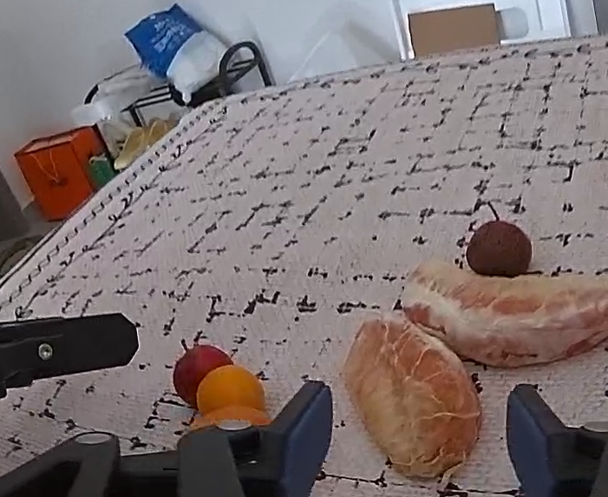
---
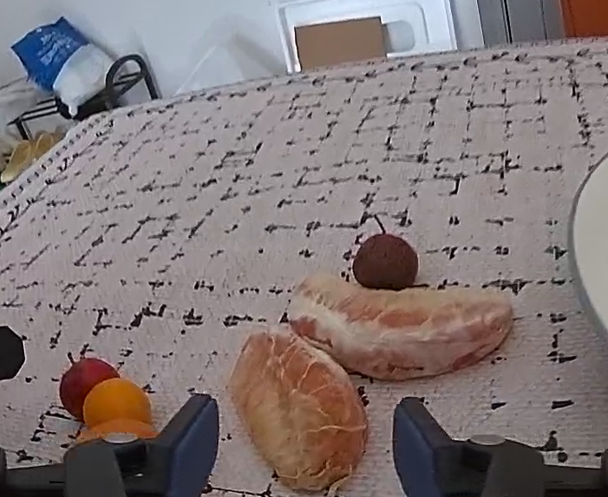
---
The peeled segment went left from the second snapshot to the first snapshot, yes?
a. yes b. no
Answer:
b
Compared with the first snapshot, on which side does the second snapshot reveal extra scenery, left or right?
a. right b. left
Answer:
a
